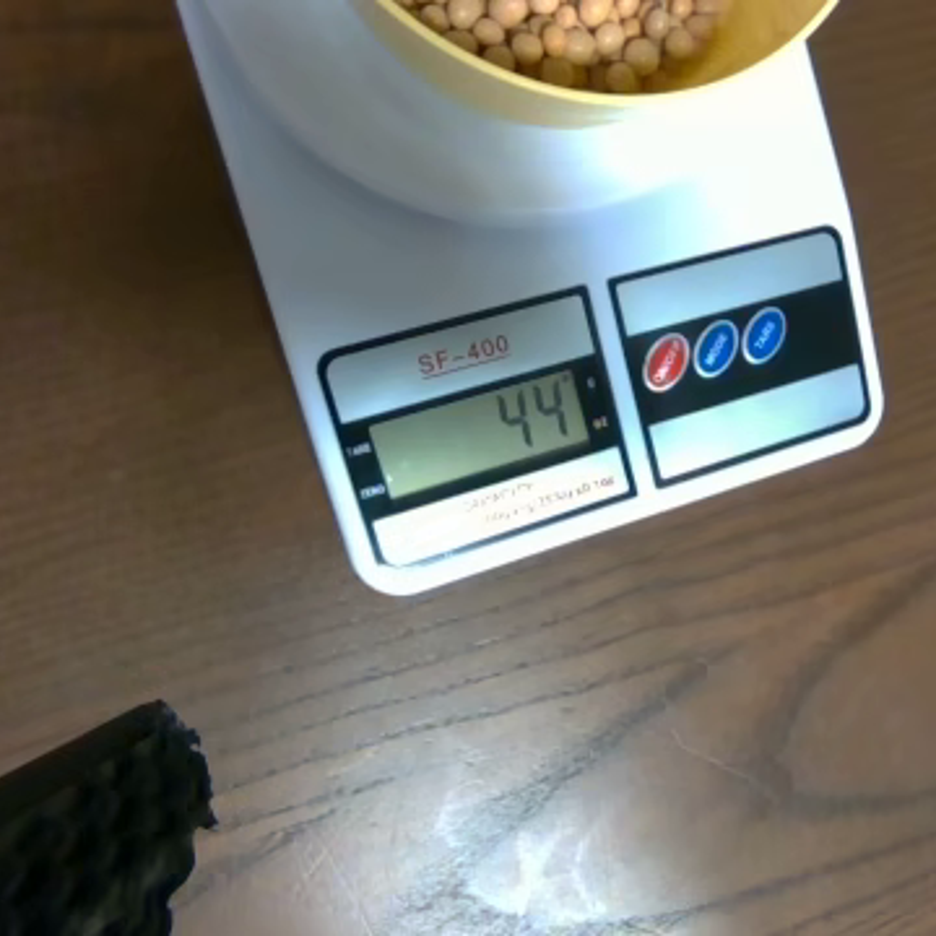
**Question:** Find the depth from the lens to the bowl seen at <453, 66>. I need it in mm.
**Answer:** Looks like 143 mm.

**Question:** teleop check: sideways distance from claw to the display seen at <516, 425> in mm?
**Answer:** 18 mm to the left.

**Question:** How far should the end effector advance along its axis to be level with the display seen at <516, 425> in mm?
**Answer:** About 123 mm, forward only.

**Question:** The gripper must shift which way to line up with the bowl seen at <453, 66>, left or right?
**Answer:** left

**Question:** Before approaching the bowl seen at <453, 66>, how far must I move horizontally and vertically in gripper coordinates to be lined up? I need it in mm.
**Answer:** Move 22 mm to the left and 71 mm up.

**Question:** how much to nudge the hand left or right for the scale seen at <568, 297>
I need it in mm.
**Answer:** 5 mm to the left, roughly.

